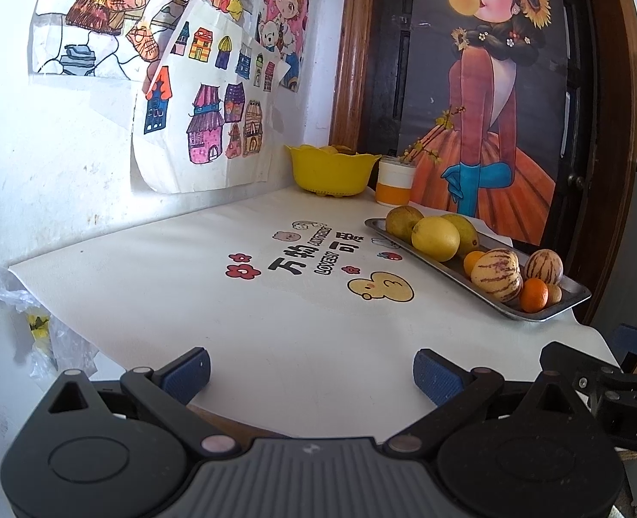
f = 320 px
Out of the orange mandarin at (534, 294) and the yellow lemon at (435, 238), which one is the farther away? the yellow lemon
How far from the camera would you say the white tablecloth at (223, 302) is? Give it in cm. 21.7 cm
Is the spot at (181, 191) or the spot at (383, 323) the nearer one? the spot at (383, 323)
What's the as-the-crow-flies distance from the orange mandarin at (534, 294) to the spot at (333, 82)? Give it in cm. 70.6 cm
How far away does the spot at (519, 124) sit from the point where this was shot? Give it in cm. 83.0 cm
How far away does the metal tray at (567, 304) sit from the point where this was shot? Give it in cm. 25.1 cm
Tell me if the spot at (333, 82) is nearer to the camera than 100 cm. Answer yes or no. yes
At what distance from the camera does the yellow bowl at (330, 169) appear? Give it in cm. 62.0 cm
